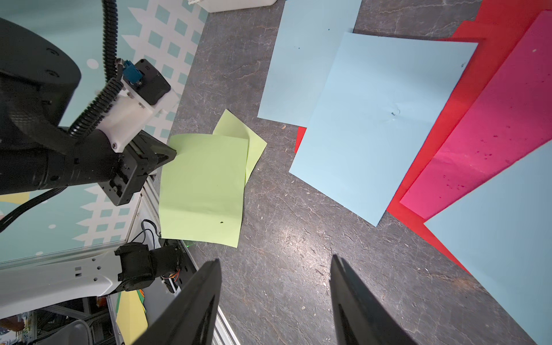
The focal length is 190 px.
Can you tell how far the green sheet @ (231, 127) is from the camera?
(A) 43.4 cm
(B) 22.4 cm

(A)

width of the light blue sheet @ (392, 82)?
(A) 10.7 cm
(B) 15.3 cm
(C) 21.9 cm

(B)

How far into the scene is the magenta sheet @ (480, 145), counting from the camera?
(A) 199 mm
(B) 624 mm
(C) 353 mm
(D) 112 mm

(A)

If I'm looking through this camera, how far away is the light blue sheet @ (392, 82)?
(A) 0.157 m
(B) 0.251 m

(B)

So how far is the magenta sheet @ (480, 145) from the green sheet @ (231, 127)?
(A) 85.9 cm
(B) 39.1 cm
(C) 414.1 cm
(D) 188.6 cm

(B)

